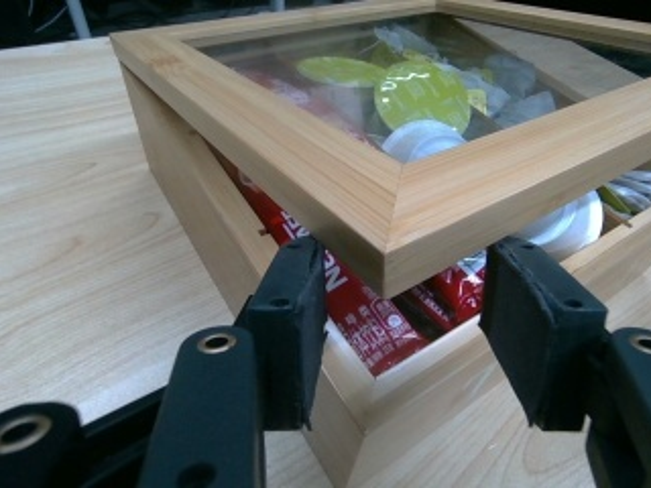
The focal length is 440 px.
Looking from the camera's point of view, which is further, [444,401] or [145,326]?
[145,326]

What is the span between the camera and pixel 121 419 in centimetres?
6.4

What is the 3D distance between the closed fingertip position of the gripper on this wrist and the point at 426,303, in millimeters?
59

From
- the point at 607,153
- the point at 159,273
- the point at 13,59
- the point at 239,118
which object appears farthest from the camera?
the point at 13,59

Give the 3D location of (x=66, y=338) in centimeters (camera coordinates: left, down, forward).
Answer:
(11.8, 4.3, 21.2)

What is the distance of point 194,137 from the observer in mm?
200

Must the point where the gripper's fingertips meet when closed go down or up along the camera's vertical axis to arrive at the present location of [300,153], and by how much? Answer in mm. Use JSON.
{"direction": "up", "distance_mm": 30}

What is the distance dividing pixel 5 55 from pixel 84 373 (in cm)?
30.4

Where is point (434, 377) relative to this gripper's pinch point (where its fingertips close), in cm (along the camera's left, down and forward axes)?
(-1.4, 3.3, 1.9)

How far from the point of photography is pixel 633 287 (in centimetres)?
25.3

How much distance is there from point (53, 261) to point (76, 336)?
2.00 inches

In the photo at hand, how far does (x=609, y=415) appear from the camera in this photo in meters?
0.06

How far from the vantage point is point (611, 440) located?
0.06 meters

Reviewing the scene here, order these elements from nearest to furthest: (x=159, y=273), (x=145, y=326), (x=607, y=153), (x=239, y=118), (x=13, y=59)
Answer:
1. (x=607, y=153)
2. (x=239, y=118)
3. (x=145, y=326)
4. (x=159, y=273)
5. (x=13, y=59)

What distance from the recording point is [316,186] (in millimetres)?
94

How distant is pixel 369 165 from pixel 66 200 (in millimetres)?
234

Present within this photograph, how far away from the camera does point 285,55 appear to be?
0.25 m

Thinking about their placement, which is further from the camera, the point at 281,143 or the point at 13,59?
the point at 13,59

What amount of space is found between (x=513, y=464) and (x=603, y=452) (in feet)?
0.47

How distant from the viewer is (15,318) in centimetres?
21.7

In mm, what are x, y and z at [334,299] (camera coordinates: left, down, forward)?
(-3, 19, 152)

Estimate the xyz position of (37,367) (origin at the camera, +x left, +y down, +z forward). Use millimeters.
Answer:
(125, 54, 203)

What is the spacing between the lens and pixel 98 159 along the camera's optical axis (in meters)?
0.30

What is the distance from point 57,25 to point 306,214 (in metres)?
2.06

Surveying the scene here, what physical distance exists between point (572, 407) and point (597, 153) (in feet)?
0.22

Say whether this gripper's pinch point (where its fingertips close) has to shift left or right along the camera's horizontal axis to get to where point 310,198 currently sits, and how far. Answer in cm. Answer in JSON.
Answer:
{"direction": "left", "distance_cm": 2.2}

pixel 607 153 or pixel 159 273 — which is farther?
pixel 159 273
